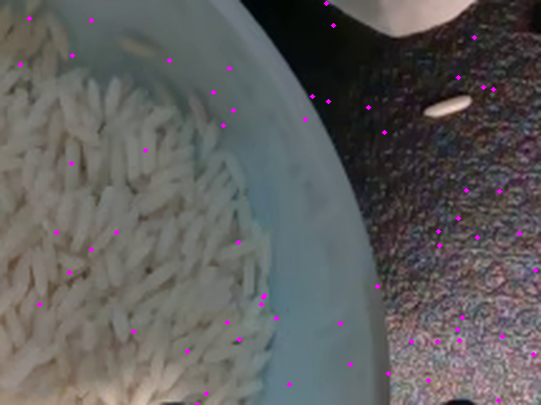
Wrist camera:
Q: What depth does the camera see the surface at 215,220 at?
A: 0.117 meters
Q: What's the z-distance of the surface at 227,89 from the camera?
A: 0.111 meters
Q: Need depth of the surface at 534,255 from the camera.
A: 0.125 meters
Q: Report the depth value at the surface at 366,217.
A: 0.124 meters
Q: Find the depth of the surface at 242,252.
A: 0.117 meters
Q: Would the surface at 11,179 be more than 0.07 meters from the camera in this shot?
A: Yep
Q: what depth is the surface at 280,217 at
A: 0.115 meters
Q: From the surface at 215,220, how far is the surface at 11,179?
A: 0.028 meters
